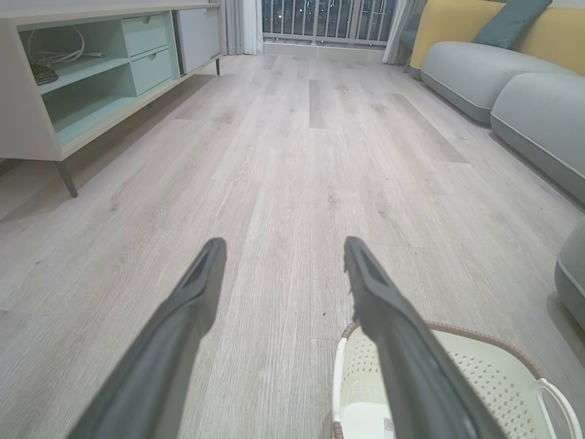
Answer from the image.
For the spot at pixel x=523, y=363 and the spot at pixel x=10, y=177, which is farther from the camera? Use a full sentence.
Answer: Given the spot at pixel x=523, y=363 and the spot at pixel x=10, y=177, the farther one from the lens is the spot at pixel x=10, y=177.
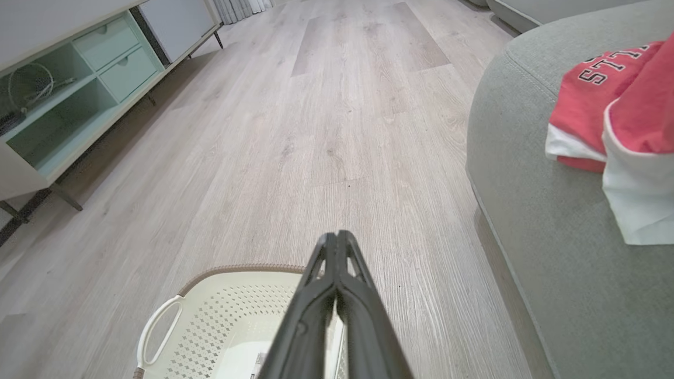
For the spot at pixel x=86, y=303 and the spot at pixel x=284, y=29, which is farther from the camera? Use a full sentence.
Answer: Given the spot at pixel x=86, y=303 and the spot at pixel x=284, y=29, the farther one from the lens is the spot at pixel x=284, y=29.
